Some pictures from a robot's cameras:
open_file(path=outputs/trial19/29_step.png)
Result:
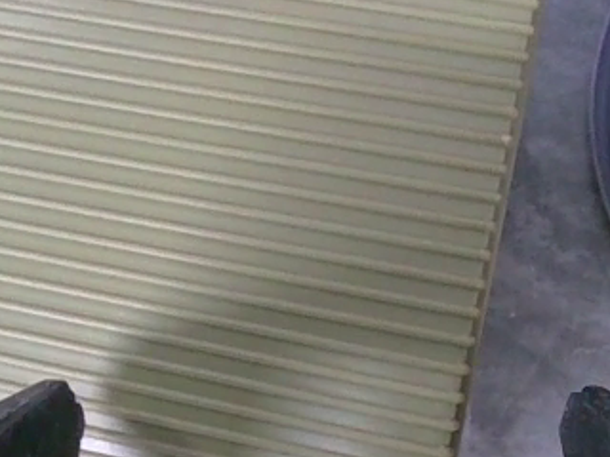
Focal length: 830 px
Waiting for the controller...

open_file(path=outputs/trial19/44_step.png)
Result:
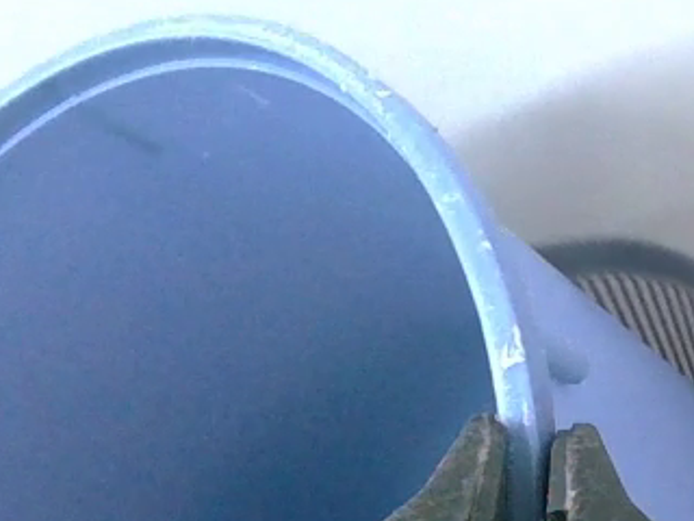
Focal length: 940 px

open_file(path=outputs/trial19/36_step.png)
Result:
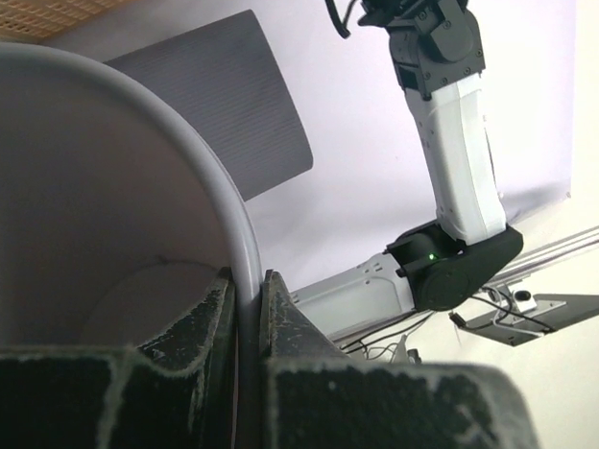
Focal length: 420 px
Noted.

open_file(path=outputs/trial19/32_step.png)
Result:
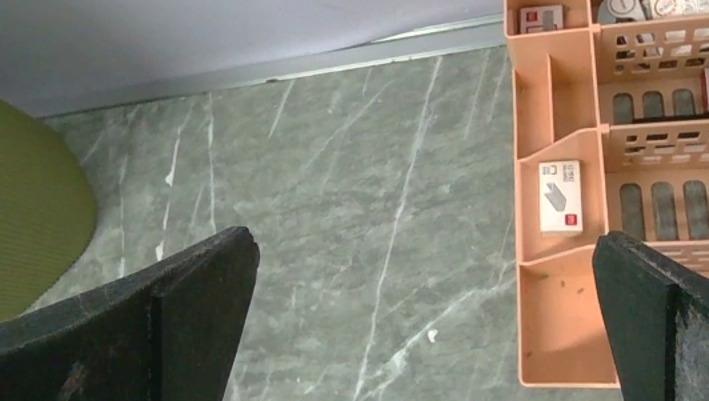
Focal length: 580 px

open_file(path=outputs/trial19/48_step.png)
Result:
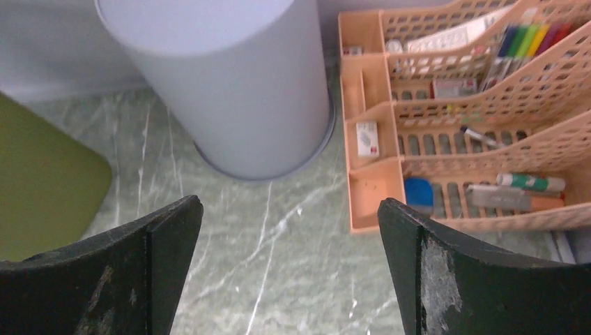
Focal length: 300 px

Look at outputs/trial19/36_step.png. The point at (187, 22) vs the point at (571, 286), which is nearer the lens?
Should be the point at (187, 22).

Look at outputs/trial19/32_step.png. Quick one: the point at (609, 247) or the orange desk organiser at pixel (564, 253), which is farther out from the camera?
The orange desk organiser at pixel (564, 253) sits farther back.

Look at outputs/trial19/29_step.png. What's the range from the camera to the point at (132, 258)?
Estimated at 6.4 in.

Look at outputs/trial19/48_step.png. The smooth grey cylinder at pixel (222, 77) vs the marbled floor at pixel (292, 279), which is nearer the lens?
The smooth grey cylinder is the nearer one.

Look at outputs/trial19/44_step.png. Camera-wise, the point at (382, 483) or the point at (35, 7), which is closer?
It's the point at (382, 483).

